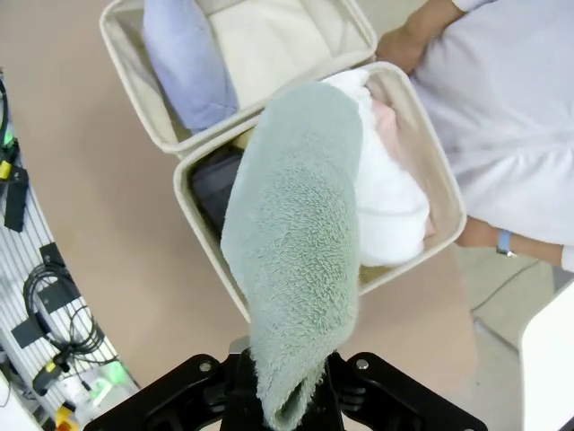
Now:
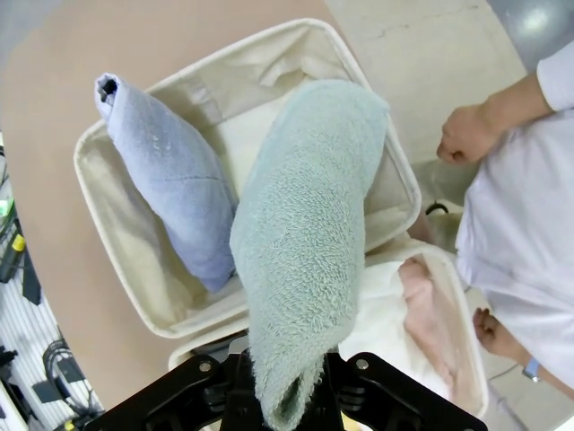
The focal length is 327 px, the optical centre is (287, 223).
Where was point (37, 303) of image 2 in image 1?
[19, 230]
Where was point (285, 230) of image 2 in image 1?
moved
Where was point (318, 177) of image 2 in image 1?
moved
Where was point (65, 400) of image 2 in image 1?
[46, 336]
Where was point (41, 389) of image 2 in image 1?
[21, 331]
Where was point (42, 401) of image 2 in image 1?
[21, 347]
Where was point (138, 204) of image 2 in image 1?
[145, 66]
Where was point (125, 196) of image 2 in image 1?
[135, 56]
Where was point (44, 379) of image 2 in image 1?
[24, 319]
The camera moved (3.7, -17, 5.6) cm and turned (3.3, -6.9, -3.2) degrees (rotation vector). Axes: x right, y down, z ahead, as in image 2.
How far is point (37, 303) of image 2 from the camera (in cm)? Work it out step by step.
Match in image 1: (19, 230)
Lens distortion: too large to triangulate
Estimated depth ≈ 59.6 cm
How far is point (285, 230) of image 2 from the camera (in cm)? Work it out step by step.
Match in image 1: it moved, so can't triangulate
Estimated depth ≈ 11.1 cm
